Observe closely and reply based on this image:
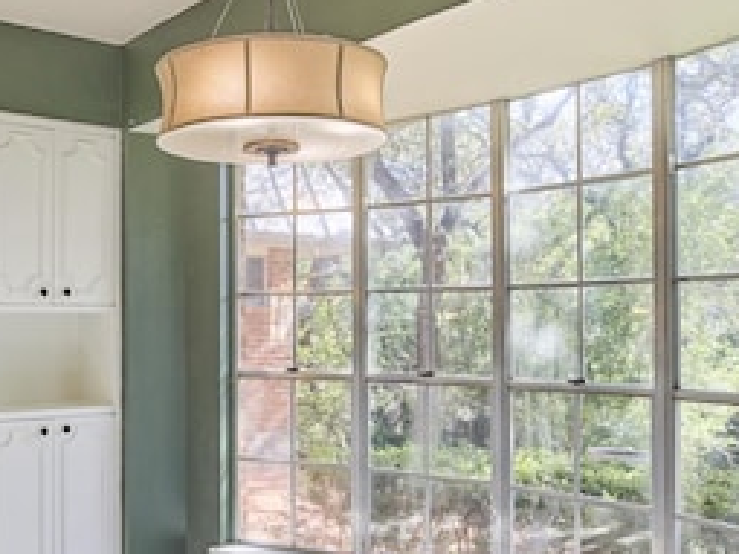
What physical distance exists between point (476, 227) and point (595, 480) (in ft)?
3.34

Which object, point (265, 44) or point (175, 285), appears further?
point (175, 285)

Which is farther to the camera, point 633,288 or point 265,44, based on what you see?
point 633,288

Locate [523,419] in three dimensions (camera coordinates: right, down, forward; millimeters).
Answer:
(541, 530, 3389)

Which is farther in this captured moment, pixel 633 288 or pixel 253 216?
pixel 253 216

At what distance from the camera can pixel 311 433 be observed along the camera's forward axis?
3.87 m

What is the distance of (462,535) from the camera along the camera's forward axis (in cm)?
351

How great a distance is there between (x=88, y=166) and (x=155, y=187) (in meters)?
0.33

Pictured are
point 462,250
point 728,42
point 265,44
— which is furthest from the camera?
point 462,250

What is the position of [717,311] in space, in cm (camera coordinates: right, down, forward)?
(103, 12, 294)

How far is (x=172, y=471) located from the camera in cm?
403

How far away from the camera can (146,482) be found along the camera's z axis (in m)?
3.94

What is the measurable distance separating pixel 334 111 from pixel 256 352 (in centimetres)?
232

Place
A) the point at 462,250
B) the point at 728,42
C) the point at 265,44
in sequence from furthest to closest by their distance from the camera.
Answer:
1. the point at 462,250
2. the point at 728,42
3. the point at 265,44

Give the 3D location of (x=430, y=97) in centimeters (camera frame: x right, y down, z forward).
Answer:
(21, -69, 355)

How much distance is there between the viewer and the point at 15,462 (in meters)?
3.55

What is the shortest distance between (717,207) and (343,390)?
63.1 inches

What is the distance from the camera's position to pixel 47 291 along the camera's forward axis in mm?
3708

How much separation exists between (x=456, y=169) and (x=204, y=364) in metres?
1.43

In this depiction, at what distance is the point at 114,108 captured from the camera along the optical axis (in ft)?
13.2

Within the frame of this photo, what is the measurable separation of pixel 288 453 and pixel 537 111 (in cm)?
175

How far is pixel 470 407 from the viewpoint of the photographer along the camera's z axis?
351cm

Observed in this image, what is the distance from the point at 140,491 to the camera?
3922 millimetres
